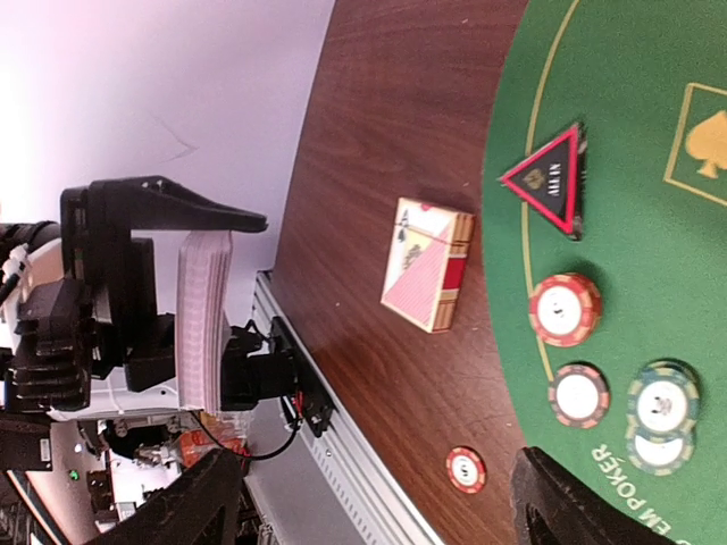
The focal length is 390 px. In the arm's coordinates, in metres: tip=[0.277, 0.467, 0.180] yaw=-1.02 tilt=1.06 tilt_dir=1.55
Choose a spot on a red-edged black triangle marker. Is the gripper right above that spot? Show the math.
Red-edged black triangle marker: pixel (546, 181)
Spot straight below the gripper: (614, 376)
Offset right in the picture ≈ -0.031 m
Offset up in the picture ≈ 0.113 m
Picture right, in the arm's axes = (cos(yaw), sin(yaw)) = (cos(-1.02), sin(-1.02)) = (0.523, -0.852)
Picture up, in the arm's axes = (-sin(yaw), cos(yaw)) = (0.852, 0.523)
Move = offset right × picture right + offset up × picture up = -0.031 × (0.523, -0.852) + 0.113 × (0.852, 0.523) = (0.080, 0.086) m
Target = tip + move = (0.277, 0.467) + (0.080, 0.086) = (0.357, 0.553) m
Length of the move = √(0.080² + 0.086²) = 0.117 m
Lined up (within 0.02 m)? 0.117 ≥ 0.02, so no
